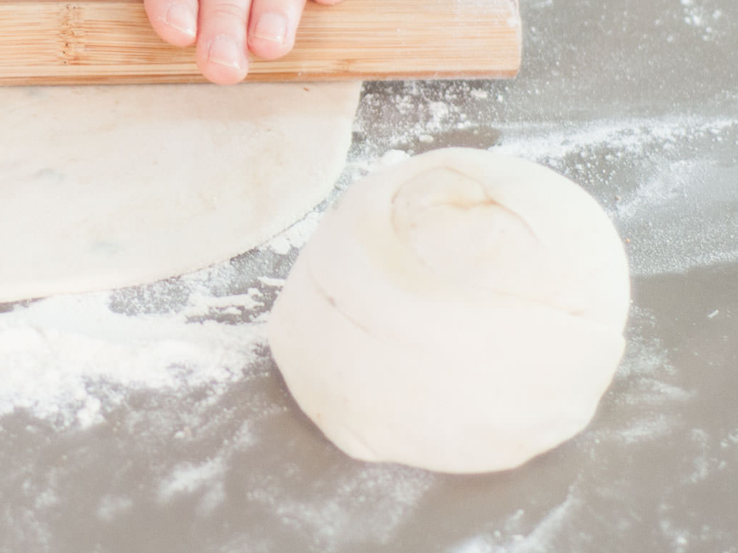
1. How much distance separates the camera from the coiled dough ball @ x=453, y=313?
21.2 inches
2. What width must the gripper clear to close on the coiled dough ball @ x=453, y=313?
4.3 inches
